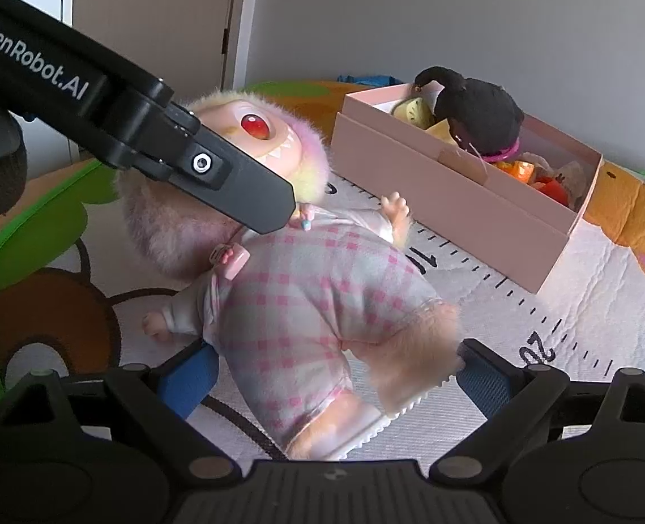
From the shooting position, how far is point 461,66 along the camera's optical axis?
3.522 feet

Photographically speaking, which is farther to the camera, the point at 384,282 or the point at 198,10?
the point at 198,10

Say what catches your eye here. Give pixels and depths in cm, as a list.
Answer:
- pink checked suit [307, 297]: 12.1 cm

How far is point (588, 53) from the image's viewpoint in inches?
32.55

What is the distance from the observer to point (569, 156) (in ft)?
1.185

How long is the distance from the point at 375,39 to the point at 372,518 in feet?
4.515

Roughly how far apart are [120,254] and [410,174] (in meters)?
0.199

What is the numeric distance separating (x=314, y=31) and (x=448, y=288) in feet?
4.407

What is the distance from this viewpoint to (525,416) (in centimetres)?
6.8

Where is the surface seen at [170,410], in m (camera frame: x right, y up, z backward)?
(-0.029, -0.029, -0.072)

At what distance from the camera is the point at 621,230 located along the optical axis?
1.218ft

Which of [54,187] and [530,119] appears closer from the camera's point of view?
[54,187]

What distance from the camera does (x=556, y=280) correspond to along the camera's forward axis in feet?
0.936

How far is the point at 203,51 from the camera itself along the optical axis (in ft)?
4.627

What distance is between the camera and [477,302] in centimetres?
24.7

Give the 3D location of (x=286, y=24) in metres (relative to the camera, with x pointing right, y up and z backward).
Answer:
(-0.142, 0.871, -1.356)

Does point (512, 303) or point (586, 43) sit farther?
point (586, 43)

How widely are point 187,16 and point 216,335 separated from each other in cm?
154.3
